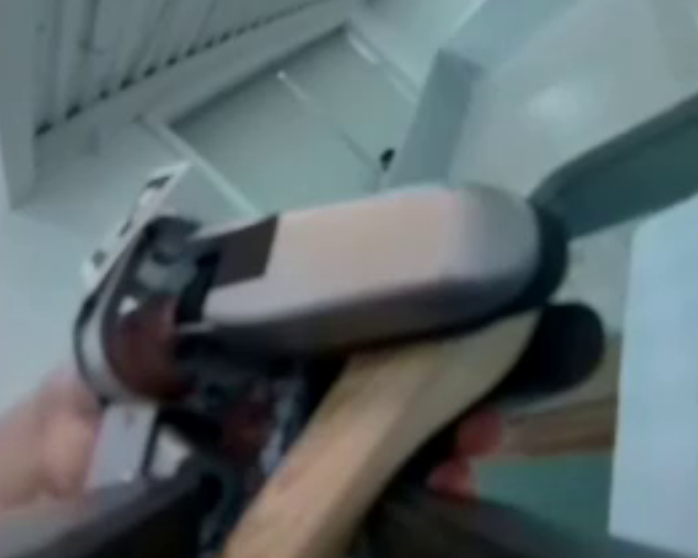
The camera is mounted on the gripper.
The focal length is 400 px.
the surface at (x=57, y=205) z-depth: 209 centimetres
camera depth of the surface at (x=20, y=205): 194 centimetres
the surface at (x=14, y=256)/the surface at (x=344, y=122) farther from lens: The surface at (x=344, y=122)
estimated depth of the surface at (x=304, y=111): 404 centimetres
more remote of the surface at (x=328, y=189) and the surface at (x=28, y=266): The surface at (x=328, y=189)
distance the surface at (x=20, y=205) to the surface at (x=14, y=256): 35 centimetres
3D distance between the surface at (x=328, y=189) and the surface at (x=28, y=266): 267 centimetres
